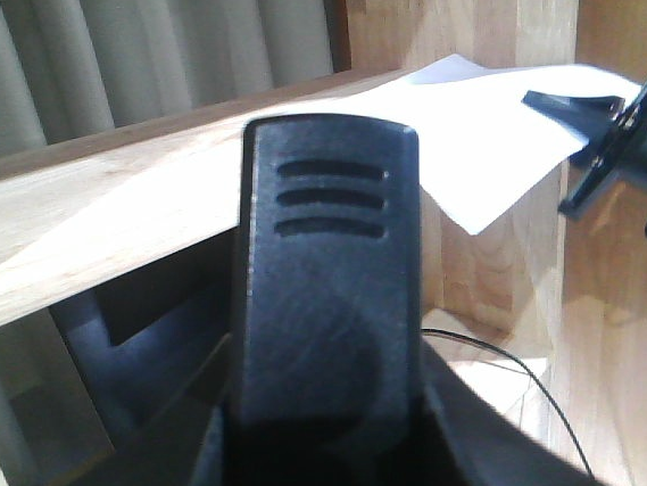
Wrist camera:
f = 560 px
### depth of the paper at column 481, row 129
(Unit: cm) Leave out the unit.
43

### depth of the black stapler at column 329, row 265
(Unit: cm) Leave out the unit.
9

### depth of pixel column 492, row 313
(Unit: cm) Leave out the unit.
75

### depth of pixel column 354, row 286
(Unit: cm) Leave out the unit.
9

